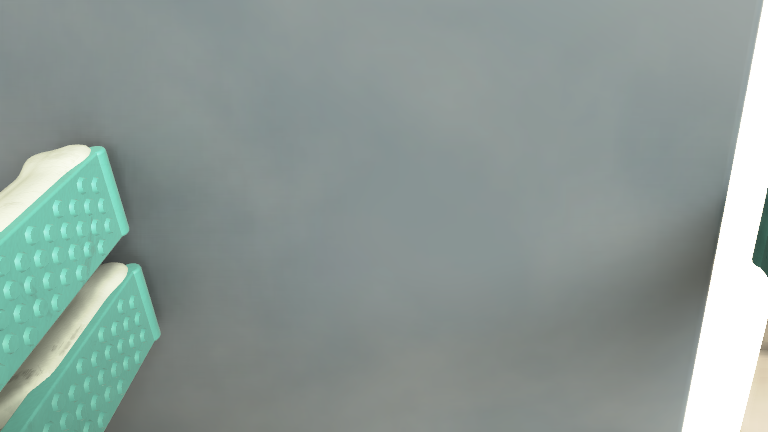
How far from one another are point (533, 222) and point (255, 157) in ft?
0.18

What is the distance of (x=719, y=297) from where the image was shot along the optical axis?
8.20 inches

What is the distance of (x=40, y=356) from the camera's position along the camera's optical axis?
113mm

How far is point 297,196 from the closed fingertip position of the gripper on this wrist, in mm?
28

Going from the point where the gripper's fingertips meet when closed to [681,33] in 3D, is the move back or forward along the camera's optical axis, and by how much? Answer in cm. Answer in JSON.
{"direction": "back", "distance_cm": 1.9}

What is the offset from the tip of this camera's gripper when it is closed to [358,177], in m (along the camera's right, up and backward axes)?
(-0.015, 0.010, 0.003)

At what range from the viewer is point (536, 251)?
0.14 m

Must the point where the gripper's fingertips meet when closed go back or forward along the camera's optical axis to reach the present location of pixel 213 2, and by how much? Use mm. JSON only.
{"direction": "back", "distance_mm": 17}

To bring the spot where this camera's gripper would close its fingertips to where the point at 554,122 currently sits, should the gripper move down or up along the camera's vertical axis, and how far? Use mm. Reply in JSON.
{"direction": "up", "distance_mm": 20}

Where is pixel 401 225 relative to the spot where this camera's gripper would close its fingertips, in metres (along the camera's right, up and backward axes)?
(-0.007, 0.001, -0.002)

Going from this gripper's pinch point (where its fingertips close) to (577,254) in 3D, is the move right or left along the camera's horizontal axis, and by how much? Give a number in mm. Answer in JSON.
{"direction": "right", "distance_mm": 28}

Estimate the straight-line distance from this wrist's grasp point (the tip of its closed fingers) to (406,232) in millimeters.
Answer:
6

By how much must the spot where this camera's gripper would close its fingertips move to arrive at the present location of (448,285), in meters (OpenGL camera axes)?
(0.003, -0.011, -0.009)

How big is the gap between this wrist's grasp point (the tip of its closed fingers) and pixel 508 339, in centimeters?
3.2

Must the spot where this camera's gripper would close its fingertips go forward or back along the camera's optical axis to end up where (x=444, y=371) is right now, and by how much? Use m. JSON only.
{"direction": "forward", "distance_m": 0.020}

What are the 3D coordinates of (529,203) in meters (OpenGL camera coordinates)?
(0.028, 0.002, -0.131)

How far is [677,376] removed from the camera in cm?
15.0

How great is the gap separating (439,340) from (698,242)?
2.21 inches

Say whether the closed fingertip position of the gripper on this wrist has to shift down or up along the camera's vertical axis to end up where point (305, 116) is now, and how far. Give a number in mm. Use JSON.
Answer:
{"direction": "up", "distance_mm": 21}

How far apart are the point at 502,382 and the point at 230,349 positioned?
0.06 meters
